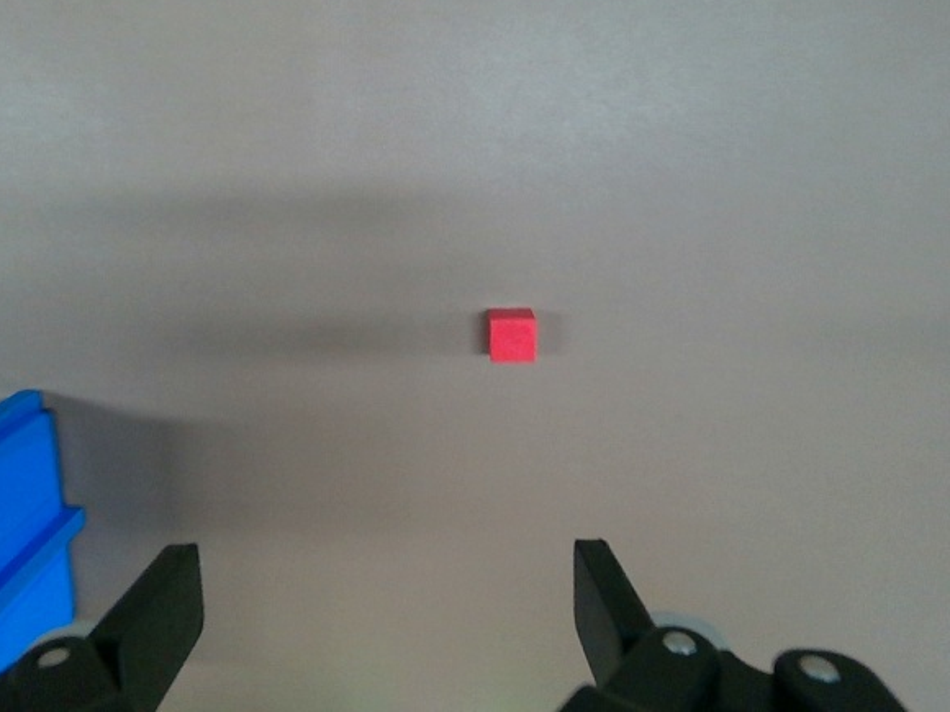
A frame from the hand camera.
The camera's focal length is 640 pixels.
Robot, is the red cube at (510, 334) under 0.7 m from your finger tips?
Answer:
yes
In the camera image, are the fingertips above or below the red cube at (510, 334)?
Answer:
below
